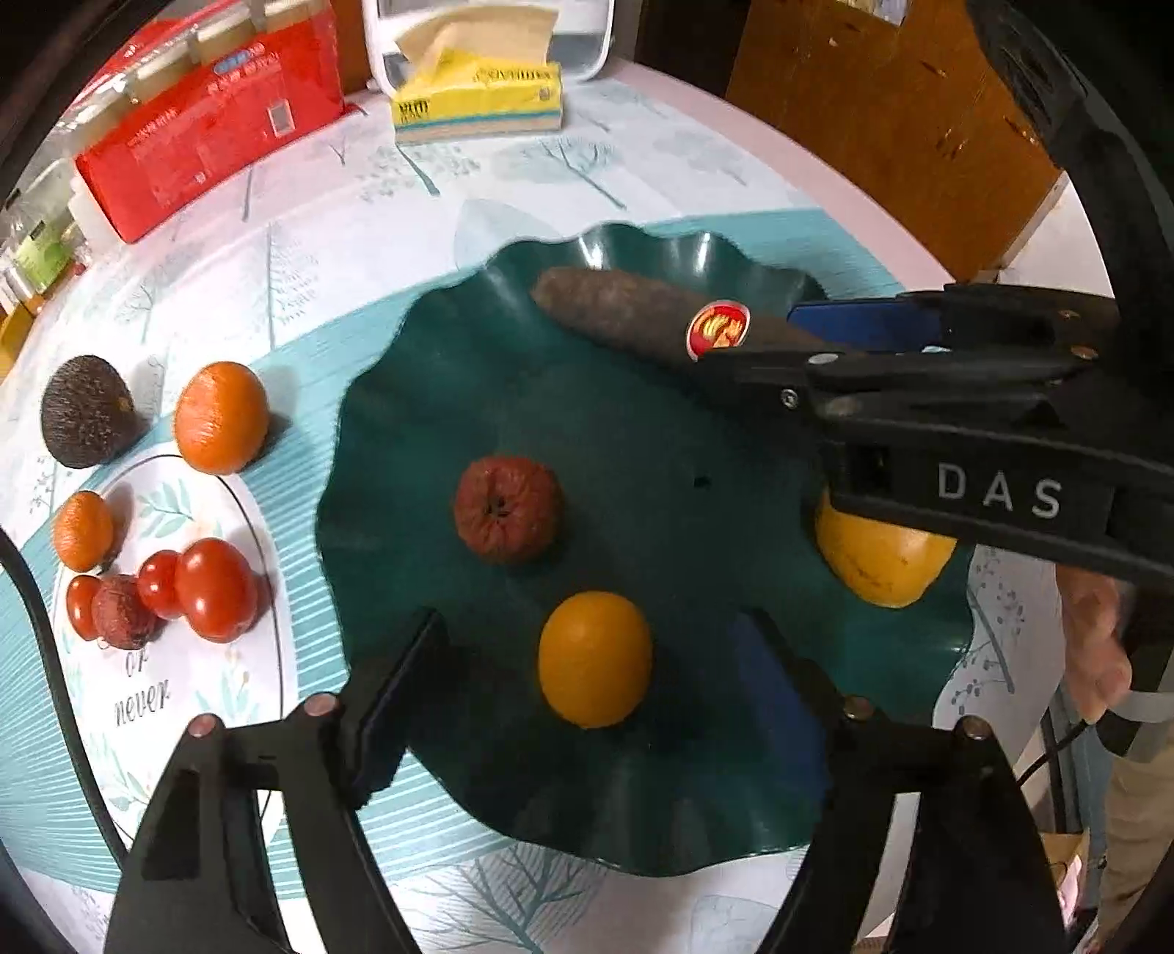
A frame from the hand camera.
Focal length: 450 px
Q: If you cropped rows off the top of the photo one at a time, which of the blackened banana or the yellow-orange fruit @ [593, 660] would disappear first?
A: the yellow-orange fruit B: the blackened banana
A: B: the blackened banana
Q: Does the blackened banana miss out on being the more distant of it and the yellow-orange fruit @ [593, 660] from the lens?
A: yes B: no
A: B: no
